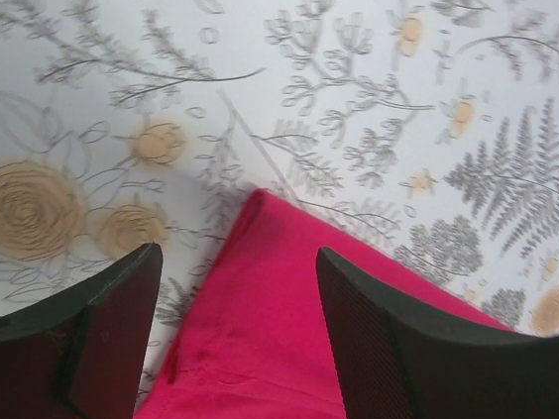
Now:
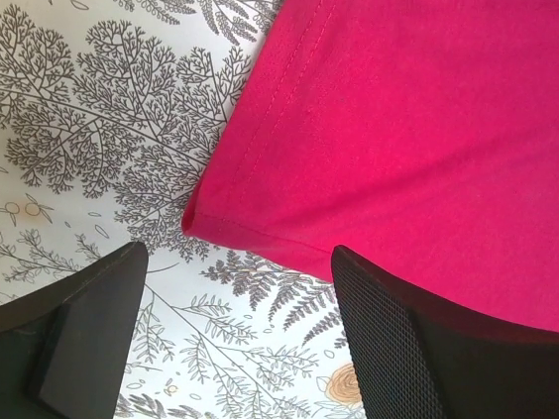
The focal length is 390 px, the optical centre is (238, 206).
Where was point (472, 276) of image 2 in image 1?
out of view
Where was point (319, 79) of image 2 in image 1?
out of view
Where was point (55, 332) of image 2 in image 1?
on the gripper
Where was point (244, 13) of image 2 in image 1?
out of view
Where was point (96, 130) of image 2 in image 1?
out of view
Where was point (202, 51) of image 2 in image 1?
out of view
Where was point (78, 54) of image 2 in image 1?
out of view
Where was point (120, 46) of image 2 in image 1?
out of view
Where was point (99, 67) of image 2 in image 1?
out of view
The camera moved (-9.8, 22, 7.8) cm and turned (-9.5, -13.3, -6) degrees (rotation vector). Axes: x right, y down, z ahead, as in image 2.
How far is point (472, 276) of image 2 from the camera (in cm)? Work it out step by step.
In image 1: out of view, so can't triangulate
Depth by eye ~ 22.5 cm
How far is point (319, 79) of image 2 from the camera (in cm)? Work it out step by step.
In image 1: out of view, so can't triangulate
Depth by eye ~ 16.7 cm
